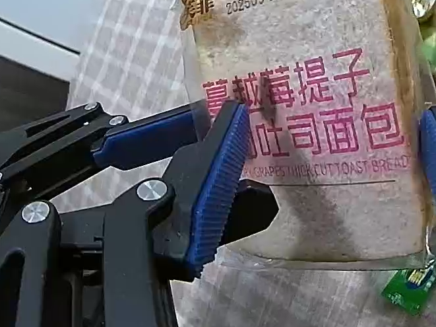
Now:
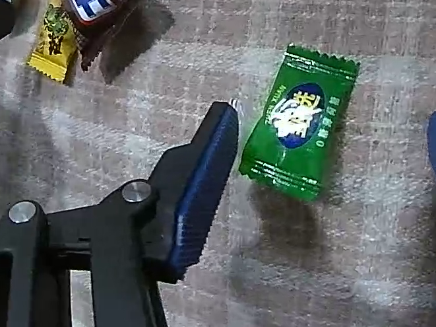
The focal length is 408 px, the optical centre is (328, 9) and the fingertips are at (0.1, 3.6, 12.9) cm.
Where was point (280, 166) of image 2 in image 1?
[402, 296]
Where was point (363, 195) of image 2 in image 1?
out of view
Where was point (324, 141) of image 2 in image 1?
[428, 288]
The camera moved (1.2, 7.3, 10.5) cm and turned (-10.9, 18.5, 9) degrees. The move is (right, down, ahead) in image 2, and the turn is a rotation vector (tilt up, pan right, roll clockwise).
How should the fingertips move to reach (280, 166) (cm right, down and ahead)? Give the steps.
Match in image 1: (402, 296)
Lens distortion: too large to triangulate
Estimated depth: about 11.0 cm
Right of the camera: about -1.4 cm
Down from the camera: about 4.5 cm
From the fingertips = (right, down, depth) - fingertips = (-1.4, 4.5, 11.0) - (0.1, 3.6, 12.9) = (-1.5, 0.9, -1.9) cm
Between the fingers? yes
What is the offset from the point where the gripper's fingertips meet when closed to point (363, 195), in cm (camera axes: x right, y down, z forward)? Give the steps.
Match in image 1: out of view, so can't triangulate
Estimated depth: about 12.1 cm
Right of the camera: about 1.1 cm
Down from the camera: about 6.0 cm
From the fingertips = (right, down, depth) - fingertips = (1.1, 6.0, 12.1) - (0.1, 3.6, 12.9) = (1.0, 2.4, -0.8) cm
Between the fingers? no
